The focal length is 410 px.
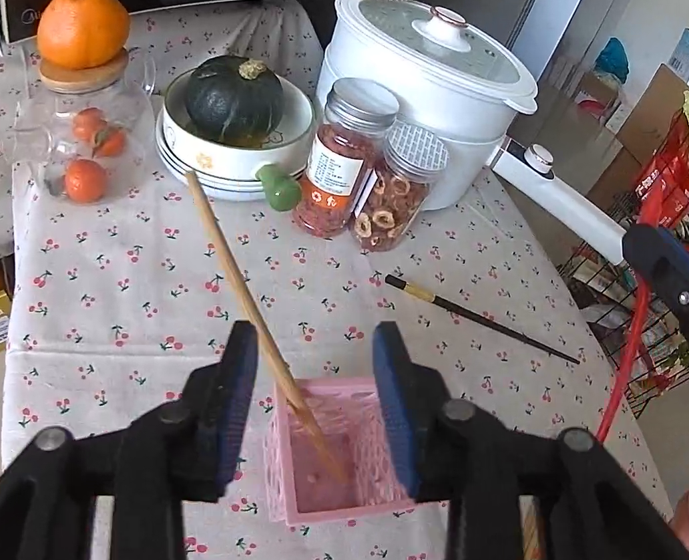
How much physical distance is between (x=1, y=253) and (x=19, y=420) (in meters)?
0.346

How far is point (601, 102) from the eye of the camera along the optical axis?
6.603 ft

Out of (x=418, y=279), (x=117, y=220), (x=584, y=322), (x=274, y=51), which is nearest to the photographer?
(x=117, y=220)

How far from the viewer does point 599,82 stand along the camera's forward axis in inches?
76.73

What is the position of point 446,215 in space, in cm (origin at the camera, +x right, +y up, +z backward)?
(12.4, 7.6, -48.2)

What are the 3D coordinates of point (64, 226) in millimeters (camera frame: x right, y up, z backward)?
(-251, 42, -305)

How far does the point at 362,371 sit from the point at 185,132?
251 millimetres

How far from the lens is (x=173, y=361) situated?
0.931 ft

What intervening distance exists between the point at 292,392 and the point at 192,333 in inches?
5.59

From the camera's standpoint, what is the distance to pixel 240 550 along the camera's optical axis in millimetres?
225

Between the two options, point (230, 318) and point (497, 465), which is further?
point (230, 318)

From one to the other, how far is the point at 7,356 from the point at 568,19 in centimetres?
76.8

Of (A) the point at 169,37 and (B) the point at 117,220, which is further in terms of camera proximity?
(A) the point at 169,37

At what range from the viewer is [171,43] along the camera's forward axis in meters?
0.440

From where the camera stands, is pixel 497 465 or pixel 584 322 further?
pixel 584 322

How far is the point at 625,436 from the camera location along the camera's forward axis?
1.182 ft

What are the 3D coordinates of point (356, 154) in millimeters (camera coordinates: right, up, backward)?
(10, 101, -321)

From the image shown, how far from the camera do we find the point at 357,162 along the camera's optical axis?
327 mm

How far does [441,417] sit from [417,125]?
321 millimetres

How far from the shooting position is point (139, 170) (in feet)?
1.218

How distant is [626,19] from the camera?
171.6 cm

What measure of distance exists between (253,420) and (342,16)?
0.356 metres

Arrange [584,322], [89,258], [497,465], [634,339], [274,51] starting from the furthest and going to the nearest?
[274,51], [584,322], [89,258], [634,339], [497,465]
